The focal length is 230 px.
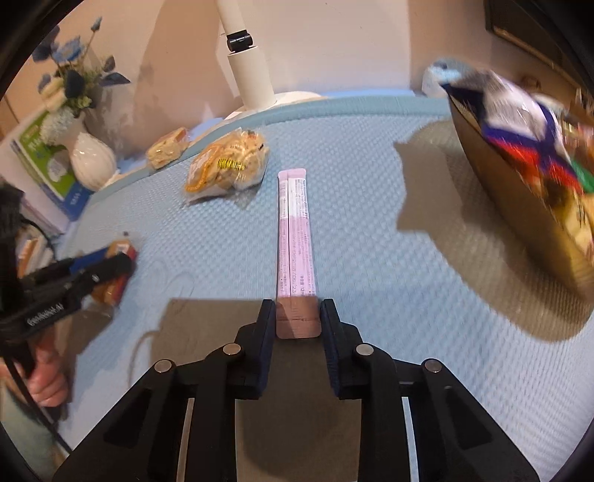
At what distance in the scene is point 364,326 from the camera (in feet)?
0.384

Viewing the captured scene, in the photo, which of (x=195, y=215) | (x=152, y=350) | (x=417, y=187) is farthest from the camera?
(x=195, y=215)

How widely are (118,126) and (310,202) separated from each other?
499 millimetres

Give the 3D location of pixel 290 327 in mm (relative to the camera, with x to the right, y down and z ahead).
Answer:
(-2, 45, 124)

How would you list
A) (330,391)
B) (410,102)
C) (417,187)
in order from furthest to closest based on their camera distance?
(410,102) → (417,187) → (330,391)

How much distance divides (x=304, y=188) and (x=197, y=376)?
155 millimetres

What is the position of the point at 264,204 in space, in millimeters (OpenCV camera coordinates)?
(-25, -36, 183)

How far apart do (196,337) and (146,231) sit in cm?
13.9

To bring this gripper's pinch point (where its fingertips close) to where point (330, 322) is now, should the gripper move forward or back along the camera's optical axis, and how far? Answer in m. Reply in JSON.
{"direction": "back", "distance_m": 0.032}

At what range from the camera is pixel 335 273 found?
138mm

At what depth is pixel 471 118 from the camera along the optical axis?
0.094 meters

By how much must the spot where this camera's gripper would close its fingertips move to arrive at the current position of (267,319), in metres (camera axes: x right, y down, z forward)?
(-0.013, -0.004, -0.030)

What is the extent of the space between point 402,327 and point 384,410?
73 millimetres

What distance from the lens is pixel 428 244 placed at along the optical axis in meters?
0.133

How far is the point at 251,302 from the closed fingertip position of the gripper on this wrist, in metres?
0.030

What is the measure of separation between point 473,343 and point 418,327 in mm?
38

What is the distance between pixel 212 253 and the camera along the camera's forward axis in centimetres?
16.8

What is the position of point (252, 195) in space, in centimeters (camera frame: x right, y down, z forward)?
(-3.7, -4.5, 19.3)

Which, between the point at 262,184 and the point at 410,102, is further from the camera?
the point at 410,102

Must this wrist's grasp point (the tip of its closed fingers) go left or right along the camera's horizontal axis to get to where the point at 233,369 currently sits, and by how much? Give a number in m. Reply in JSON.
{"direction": "left", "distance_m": 0.023}

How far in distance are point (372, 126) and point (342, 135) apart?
0.038m

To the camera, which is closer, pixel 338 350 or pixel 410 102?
pixel 338 350

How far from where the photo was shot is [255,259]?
156 millimetres

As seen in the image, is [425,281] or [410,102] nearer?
[425,281]

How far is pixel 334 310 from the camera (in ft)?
0.355

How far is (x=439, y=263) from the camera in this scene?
124mm

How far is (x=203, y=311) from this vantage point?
0.468 feet
